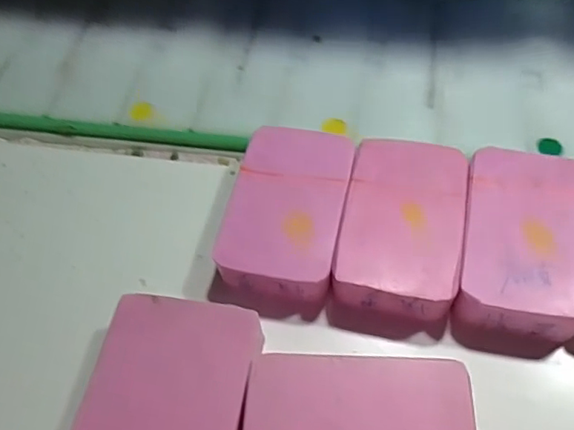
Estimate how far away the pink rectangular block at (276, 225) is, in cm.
22.6
